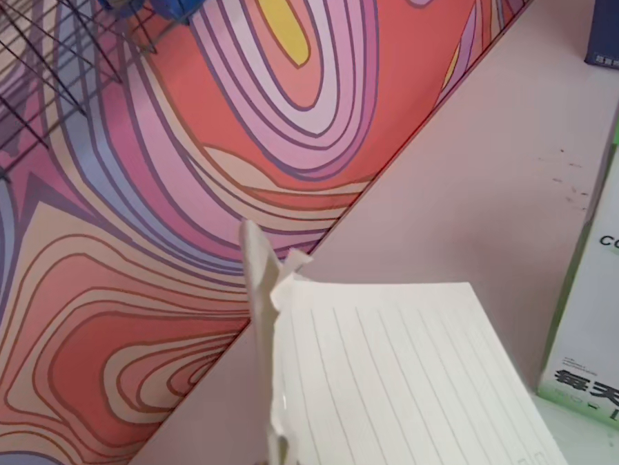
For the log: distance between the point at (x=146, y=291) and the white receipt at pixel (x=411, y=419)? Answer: I get 32.4 centimeters.
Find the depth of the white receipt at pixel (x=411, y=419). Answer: 13.9 centimeters from the camera.
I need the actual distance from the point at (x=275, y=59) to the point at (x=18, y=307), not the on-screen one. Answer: Around 28.2 centimeters.
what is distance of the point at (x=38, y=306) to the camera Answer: Around 33.9 centimeters.
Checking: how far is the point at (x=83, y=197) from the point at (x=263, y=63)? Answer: Roughly 18.4 centimeters.
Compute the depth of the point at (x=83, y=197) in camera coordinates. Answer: 33.3 centimeters or so.
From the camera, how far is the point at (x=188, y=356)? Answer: Depth: 47.8 centimeters.
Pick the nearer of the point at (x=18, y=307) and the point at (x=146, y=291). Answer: Closer: the point at (x=18, y=307)
